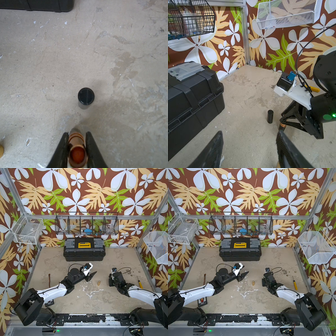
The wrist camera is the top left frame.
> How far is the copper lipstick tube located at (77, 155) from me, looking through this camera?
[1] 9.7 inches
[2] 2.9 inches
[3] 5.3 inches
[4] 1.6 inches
[2]
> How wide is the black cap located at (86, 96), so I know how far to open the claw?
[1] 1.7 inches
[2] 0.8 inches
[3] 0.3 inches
[2]
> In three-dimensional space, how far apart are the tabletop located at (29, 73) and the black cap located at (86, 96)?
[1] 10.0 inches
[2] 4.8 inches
[2]
